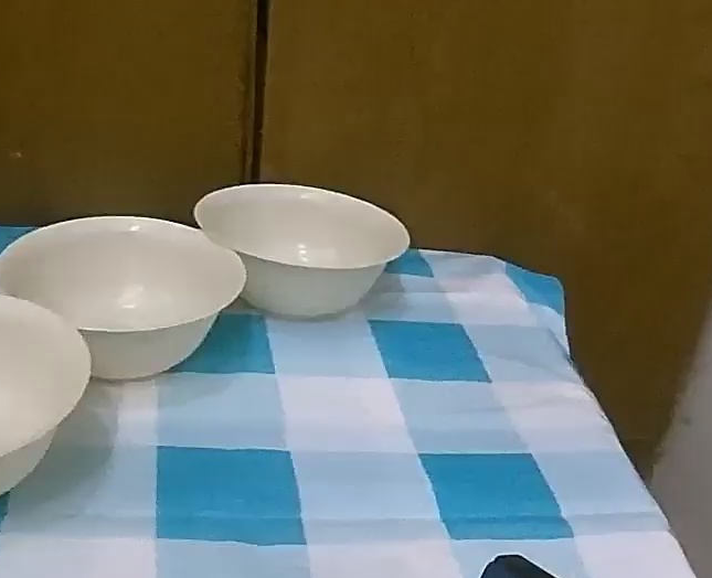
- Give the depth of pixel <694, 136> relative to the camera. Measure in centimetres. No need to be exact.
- I'd estimate 55cm.
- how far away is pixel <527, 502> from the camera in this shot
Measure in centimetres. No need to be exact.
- The depth is 33cm.
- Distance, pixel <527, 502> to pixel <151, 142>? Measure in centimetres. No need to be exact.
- They're about 31cm apart.
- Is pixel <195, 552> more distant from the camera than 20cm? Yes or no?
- yes
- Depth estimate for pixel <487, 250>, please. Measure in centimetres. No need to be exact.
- 56cm from the camera.
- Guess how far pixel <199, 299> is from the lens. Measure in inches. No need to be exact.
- 15in or so.
